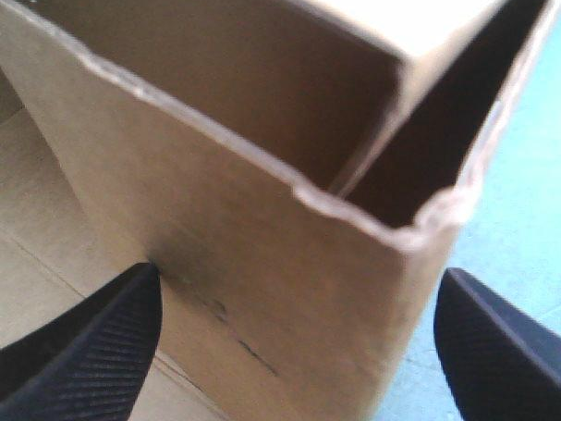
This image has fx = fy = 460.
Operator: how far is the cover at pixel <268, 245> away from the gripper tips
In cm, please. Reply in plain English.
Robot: Right now, the cover at pixel <268, 245> is 4.9 centimetres from the gripper tips.
